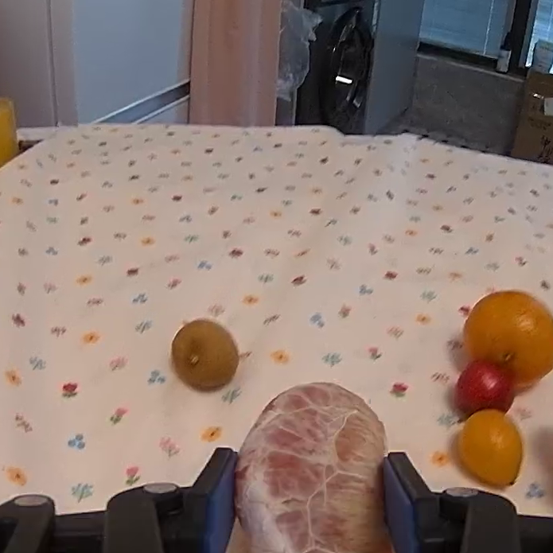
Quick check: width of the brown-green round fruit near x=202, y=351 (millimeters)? 26 millimeters
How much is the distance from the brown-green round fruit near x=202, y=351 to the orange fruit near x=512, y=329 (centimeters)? 13 centimeters
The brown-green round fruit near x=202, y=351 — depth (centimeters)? 23 centimeters
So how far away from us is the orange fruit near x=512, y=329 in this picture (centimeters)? 24 centimeters
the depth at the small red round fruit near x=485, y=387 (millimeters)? 227 millimeters
